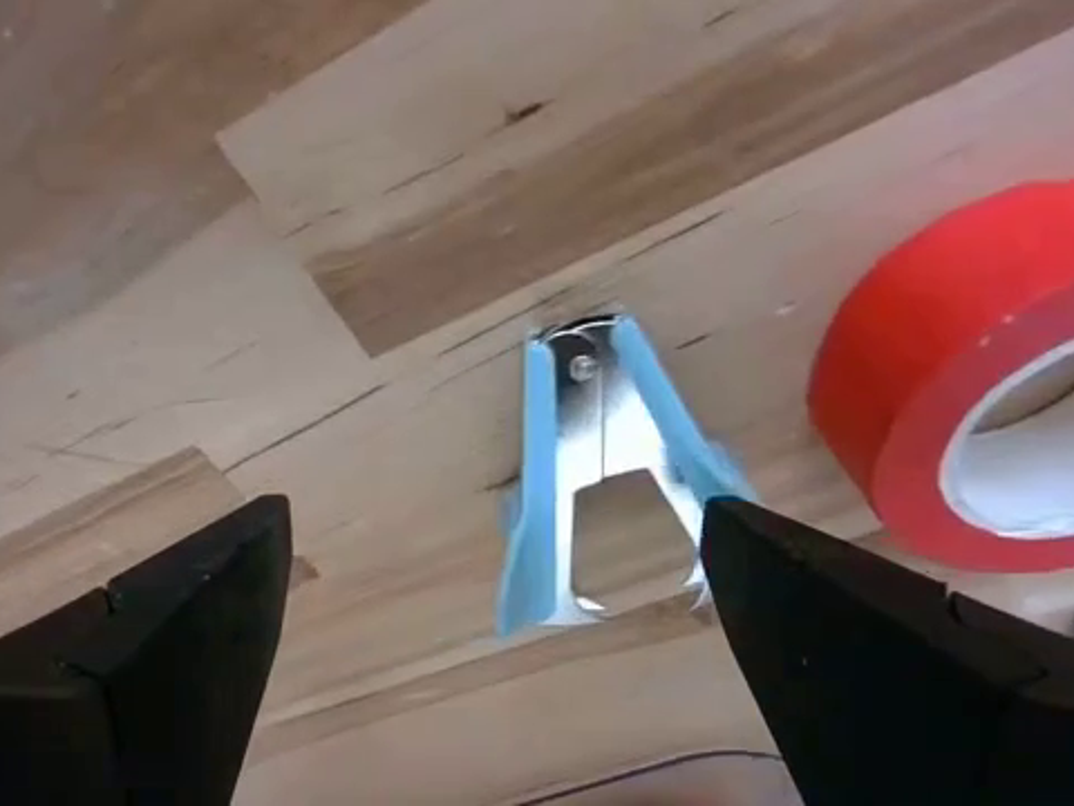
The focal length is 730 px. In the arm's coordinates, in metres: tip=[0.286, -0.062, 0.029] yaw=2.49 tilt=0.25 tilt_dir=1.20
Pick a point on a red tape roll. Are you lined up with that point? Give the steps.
Red tape roll: pixel (1003, 292)
Where the gripper would land: (470, 411)
Offset right in the picture ≈ 0.070 m
Offset up in the picture ≈ 0.035 m
Picture right, in the arm's axes = (cos(yaw), sin(yaw)) = (cos(2.49), sin(2.49)) = (-0.795, 0.606)
Picture up, in the arm's axes = (-sin(yaw), cos(yaw)) = (-0.606, -0.795)
Move = offset right * picture right + offset up * picture up = 0.070 * (-0.795, 0.606) + 0.035 * (-0.606, -0.795) = (-0.077, 0.015) m
Goal = tip + move = (0.286, -0.062) + (-0.077, 0.015) = (0.209, -0.047) m
Distance to move = sqrt((-0.077)^2 + 0.015^2) = 0.078 m
Lined up (within 0.02 m)? 0.078 >= 0.02, so no
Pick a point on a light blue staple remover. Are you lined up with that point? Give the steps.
Light blue staple remover: pixel (611, 426)
Where the gripper would land: (470, 411)
Offset right in the picture ≈ 0.025 m
Offset up in the picture ≈ 0.000 m
Picture right, in the arm's axes = (cos(yaw), sin(yaw)) = (cos(2.49), sin(2.49)) = (-0.795, 0.606)
Picture up, in the arm's axes = (-sin(yaw), cos(yaw)) = (-0.606, -0.795)
Move = offset right * picture right + offset up * picture up = 0.025 * (-0.795, 0.606) + 0.000 * (-0.606, -0.795) = (-0.020, 0.015) m
Goal = tip + move = (0.286, -0.062) + (-0.020, 0.015) = (0.266, -0.047) m
Distance to move = sqrt((-0.020)^2 + 0.015^2) = 0.025 m
Lined up (within 0.02 m)? 0.025 >= 0.02, so no
